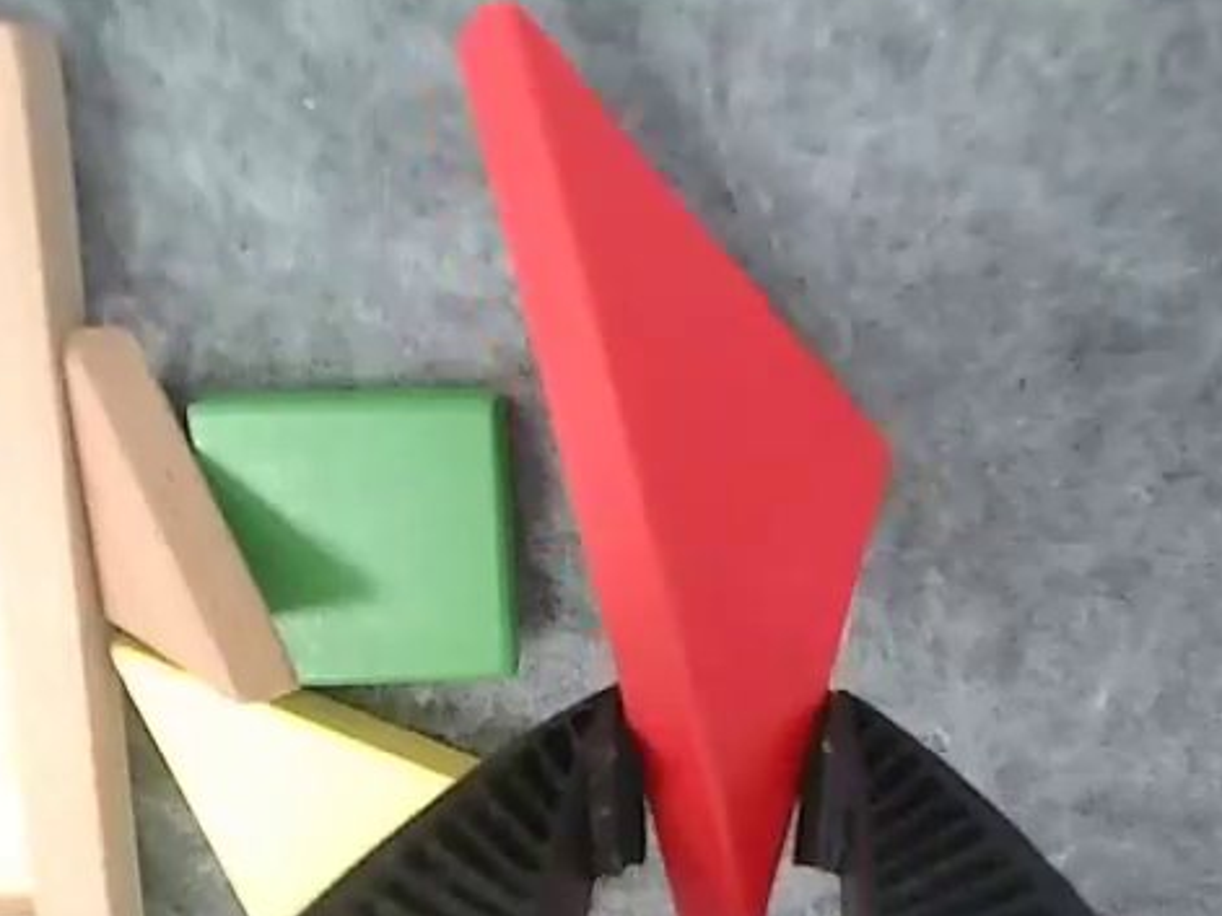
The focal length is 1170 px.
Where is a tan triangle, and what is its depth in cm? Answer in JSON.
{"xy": [159, 520], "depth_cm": 13.4}
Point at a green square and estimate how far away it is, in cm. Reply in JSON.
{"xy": [367, 533], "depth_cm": 14.2}
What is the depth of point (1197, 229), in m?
0.15
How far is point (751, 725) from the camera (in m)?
0.12
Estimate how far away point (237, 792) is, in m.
0.15
